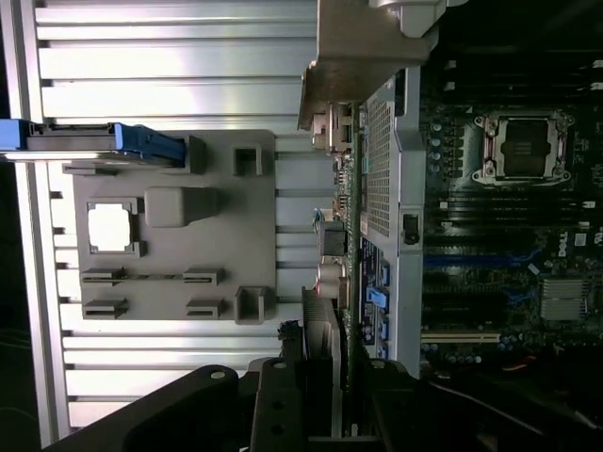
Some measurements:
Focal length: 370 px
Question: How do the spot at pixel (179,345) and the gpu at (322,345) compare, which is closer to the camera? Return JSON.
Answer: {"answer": "gpu at (322,345)"}

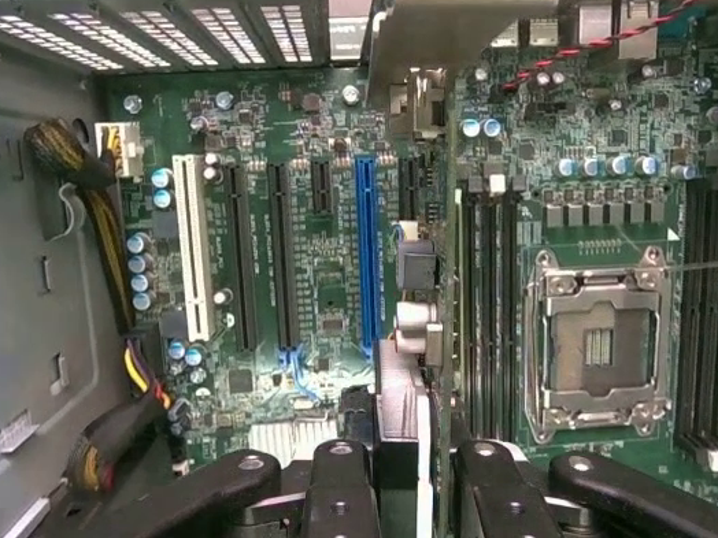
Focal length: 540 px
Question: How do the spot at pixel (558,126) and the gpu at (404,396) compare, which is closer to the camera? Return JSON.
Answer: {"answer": "gpu at (404,396)"}

